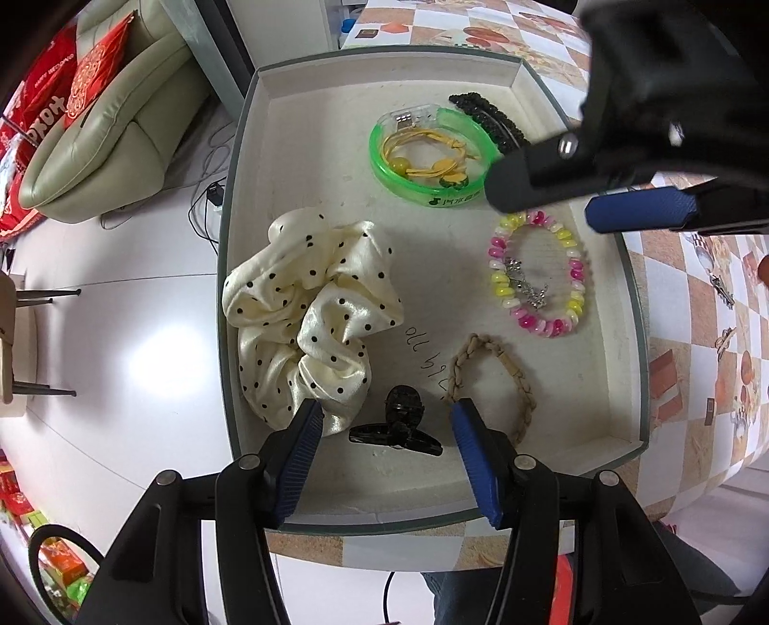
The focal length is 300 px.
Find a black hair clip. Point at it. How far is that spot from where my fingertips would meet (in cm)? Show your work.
Where the fingertips would meet: at (387, 406), depth ~ 13.1 cm
Black hair clip: at (404, 408), depth ~ 13.0 cm
Forward = object depth - fingertip depth = 13.0 - 13.1 = -0.1 cm
Right of the fingertips ~ 0.8 cm
Down from the fingertips ~ 0.1 cm
Total distance = sqrt(forward**2 + right**2 + down**2) = sqrt((-0.1)**2 + 0.8**2 + 0.1**2) = 0.8 cm
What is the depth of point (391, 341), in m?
0.143
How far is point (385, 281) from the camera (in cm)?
11.5
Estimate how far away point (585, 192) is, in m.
0.057
